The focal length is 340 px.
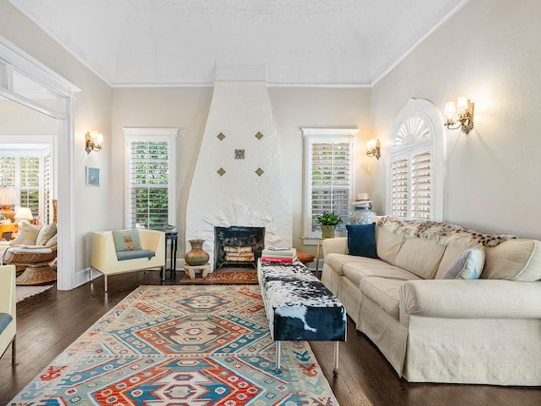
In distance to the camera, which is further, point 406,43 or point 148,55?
point 148,55

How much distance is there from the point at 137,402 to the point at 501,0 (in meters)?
4.30

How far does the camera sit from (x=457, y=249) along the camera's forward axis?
9.53 ft

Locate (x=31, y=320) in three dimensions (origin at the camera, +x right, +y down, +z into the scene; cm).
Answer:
(-245, 121, 358)

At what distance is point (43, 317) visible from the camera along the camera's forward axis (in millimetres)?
3692

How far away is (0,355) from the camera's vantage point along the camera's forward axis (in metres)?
2.22

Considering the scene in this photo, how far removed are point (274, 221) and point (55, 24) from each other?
399 centimetres

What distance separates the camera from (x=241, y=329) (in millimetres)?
3266

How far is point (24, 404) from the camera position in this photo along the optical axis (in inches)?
82.9

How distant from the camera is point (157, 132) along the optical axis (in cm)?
607

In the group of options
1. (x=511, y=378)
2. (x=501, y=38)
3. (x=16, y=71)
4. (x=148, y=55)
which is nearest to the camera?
(x=511, y=378)

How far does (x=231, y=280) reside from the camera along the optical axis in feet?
17.1

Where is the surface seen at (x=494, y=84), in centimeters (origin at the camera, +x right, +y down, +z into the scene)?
(206, -109, 302)

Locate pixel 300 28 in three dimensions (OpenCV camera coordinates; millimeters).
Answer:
(503, -2855, 5495)

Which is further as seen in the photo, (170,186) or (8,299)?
(170,186)

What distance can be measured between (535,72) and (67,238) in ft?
18.3

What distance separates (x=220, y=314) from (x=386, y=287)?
184cm

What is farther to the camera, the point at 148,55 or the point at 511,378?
the point at 148,55

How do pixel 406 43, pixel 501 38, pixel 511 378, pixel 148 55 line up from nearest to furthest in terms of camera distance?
pixel 511 378, pixel 501 38, pixel 406 43, pixel 148 55

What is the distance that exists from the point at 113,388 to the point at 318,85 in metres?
5.33

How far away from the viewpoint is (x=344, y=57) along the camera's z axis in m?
5.82

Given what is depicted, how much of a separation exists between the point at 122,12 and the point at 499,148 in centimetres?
536

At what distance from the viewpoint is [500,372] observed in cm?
228
